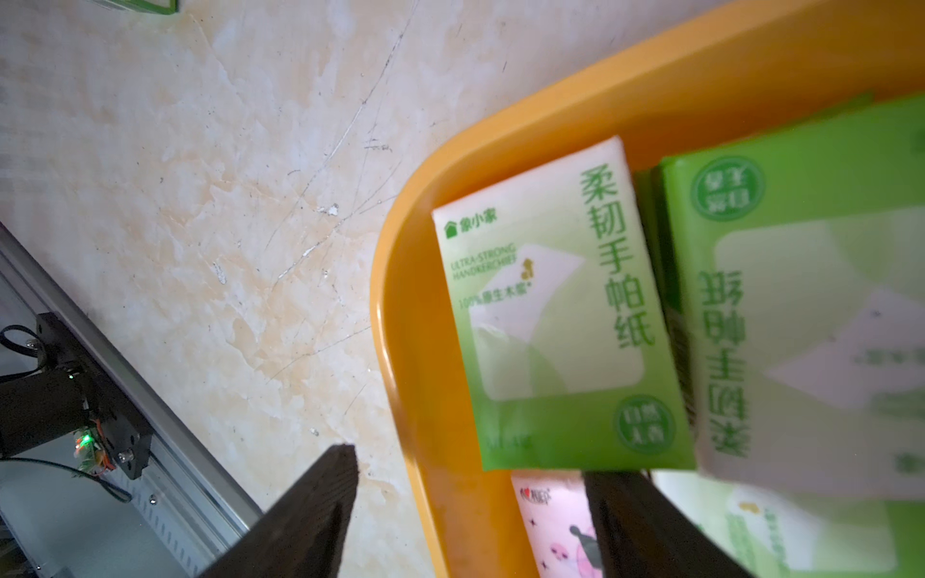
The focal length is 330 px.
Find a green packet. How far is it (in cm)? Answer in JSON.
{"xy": [557, 309], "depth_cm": 8.4}
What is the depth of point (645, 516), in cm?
7.0
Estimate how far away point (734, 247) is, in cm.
6.9
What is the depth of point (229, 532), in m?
0.291
